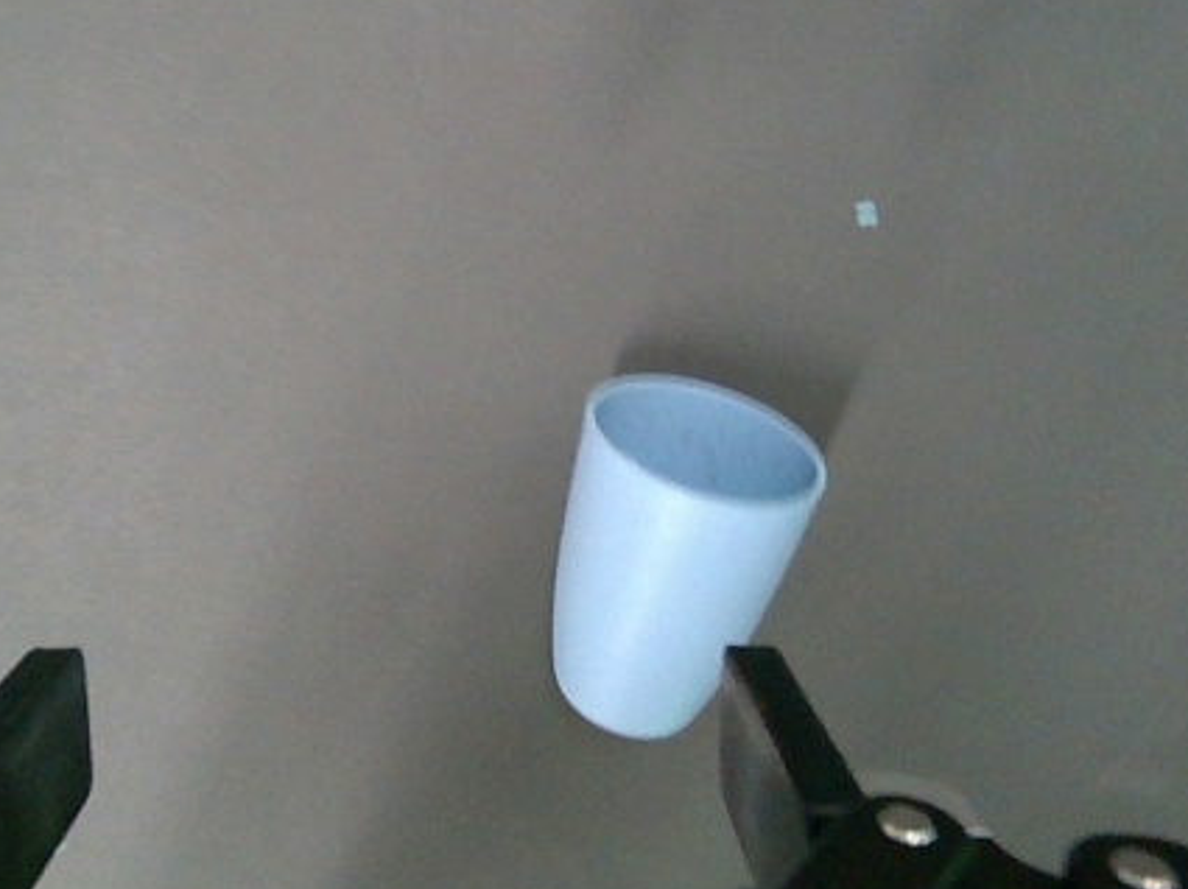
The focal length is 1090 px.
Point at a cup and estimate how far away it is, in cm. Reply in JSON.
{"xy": [677, 552], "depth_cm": 31.2}
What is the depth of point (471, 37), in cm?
35.2
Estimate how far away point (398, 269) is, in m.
0.375
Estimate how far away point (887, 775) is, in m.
0.427
